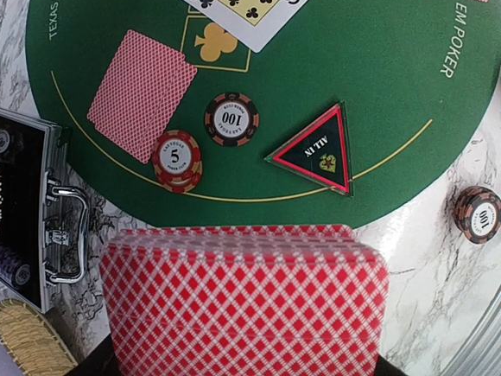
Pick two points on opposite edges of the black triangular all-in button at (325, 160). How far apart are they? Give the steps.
Real size ≈ 5.7 cm
Edge pixels: (302, 131), (351, 194)
Size in the image = sqrt((351 - 302)^2 + (194 - 131)^2) = 80 px
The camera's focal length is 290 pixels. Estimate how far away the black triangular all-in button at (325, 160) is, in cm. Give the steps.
Depth = focal length * real size / size in the image = 290 * 5.7 / 80 = 20.7 cm
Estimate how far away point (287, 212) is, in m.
0.214
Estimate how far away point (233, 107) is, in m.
0.209
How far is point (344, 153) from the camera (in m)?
0.195
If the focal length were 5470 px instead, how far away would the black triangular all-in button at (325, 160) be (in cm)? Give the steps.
Depth = focal length * real size / size in the image = 5470 * 5.7 / 80 = 389.7 cm
